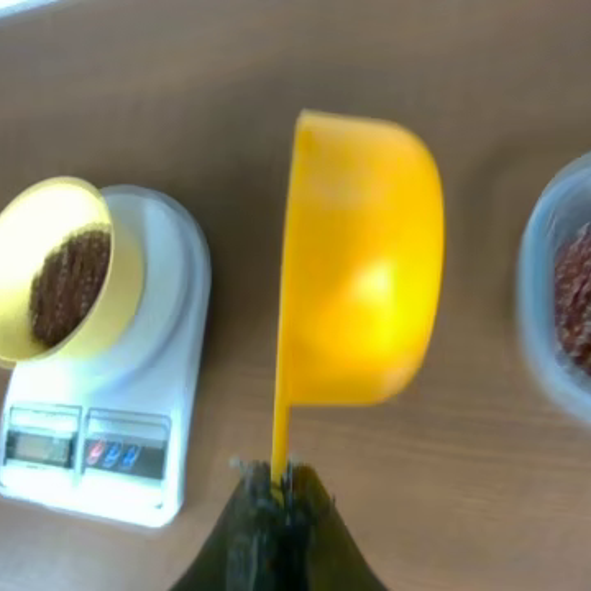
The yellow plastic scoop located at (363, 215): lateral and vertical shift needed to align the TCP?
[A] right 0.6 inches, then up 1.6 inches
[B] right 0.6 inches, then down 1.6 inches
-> [A]
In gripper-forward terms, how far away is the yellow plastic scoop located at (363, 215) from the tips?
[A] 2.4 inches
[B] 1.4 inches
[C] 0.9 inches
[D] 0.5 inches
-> [B]
